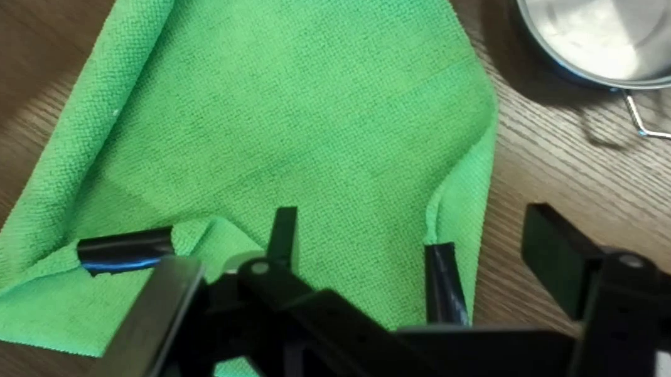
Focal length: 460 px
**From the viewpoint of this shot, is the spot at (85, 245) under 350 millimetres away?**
yes

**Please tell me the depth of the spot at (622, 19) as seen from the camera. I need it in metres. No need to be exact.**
0.21 metres

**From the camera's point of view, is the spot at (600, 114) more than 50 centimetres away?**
no

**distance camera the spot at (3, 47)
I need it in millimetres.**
255 millimetres

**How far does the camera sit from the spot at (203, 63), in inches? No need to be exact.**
9 inches

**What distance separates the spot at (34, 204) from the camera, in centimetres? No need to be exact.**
22 centimetres

